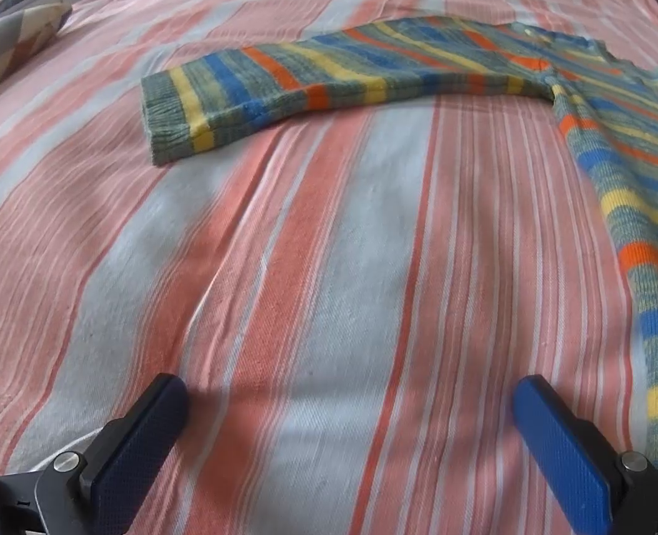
Point (135, 309) — depth?
11.0 cm
Point (644, 365) — depth?
9.1 cm
Point (428, 54) — depth?
21.0 cm
Point (292, 24) — depth?
26.1 cm
Point (597, 76) — depth?
21.7 cm
Point (602, 129) — depth?
15.4 cm
